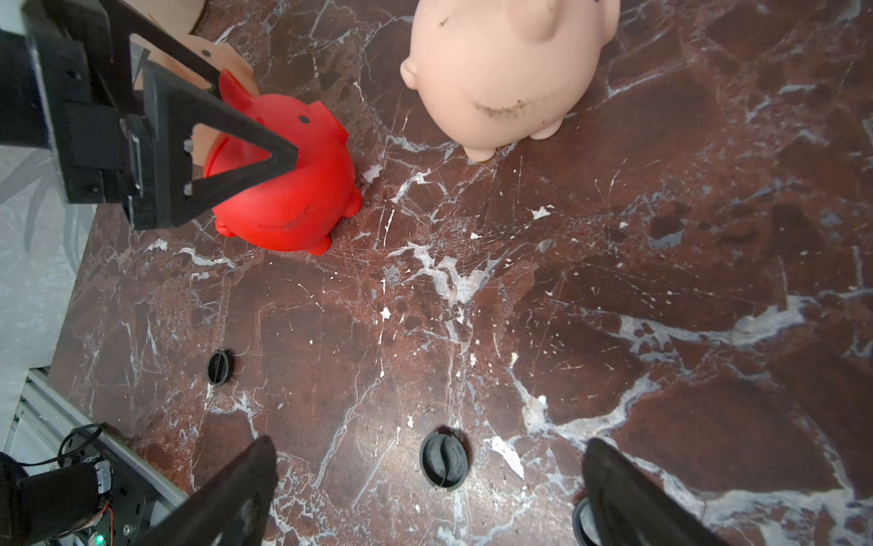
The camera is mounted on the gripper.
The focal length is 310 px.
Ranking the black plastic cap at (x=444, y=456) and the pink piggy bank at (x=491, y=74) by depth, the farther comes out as the black plastic cap.
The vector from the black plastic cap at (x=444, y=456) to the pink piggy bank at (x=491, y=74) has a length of twenty-three centimetres.
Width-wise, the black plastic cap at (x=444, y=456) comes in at three centimetres.
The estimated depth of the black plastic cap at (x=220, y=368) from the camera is thirty-three centimetres.
